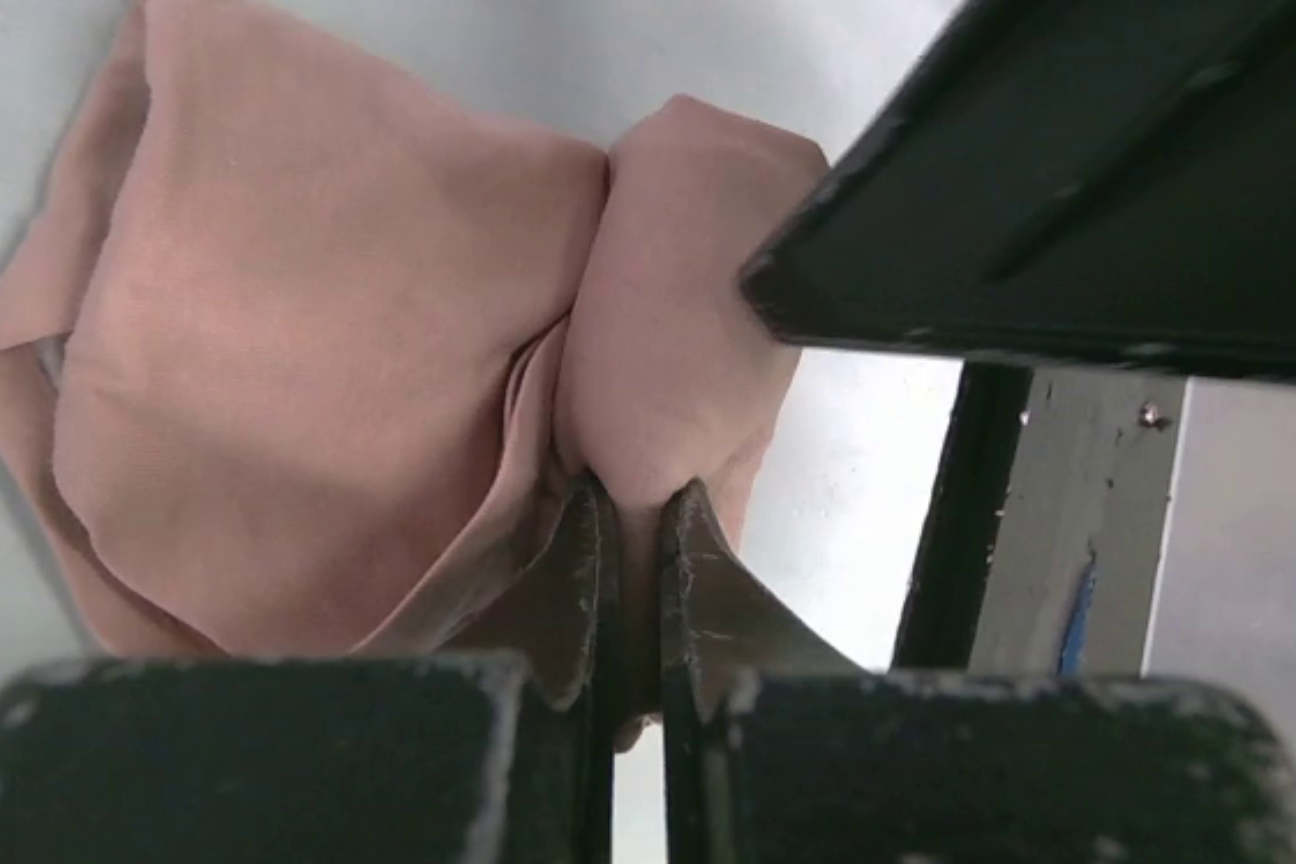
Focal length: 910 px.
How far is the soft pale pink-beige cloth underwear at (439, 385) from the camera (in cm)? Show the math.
Actual size: about 11.1 cm
Edges: (8, 267), (754, 472)
Apparent size = sqrt((754 - 8)^2 + (472 - 267)^2) = 774 px
Distance = focal length * actual size / apparent size = 910 * 11.1 / 774 = 13.1 cm
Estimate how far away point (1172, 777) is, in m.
0.032
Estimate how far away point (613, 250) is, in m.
0.142
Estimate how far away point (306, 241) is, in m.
0.127
